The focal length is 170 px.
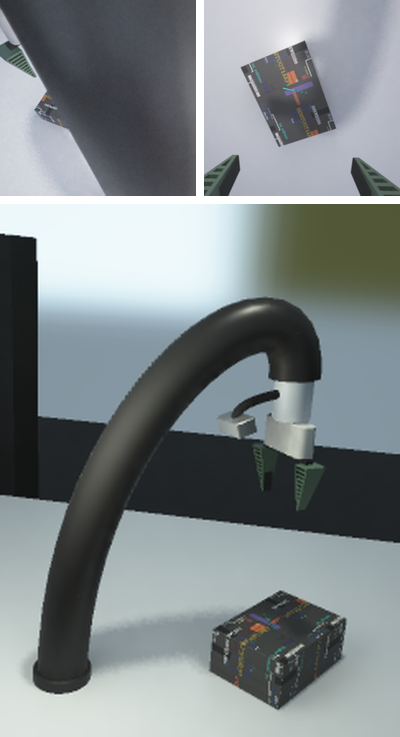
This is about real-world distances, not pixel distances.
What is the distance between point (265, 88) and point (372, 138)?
0.32 meters

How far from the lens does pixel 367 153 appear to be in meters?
0.47

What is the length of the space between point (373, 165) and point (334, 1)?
0.44 metres

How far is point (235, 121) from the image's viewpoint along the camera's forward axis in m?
0.44

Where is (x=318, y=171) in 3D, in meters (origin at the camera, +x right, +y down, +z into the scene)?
(0.047, 0.215, 0.491)

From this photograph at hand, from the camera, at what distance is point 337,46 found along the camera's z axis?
38.7 cm

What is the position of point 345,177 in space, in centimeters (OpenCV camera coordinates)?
(12.9, 23.4, 49.7)

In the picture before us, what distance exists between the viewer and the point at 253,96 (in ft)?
1.39

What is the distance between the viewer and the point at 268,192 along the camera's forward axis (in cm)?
51.6

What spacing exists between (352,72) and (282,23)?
0.650 ft

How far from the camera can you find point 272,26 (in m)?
0.37

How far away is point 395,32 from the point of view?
1.242 feet

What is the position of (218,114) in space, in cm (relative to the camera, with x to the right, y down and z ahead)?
(-22.6, 4.6, 43.7)

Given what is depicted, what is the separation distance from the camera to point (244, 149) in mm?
469

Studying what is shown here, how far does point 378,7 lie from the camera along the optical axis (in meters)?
0.36
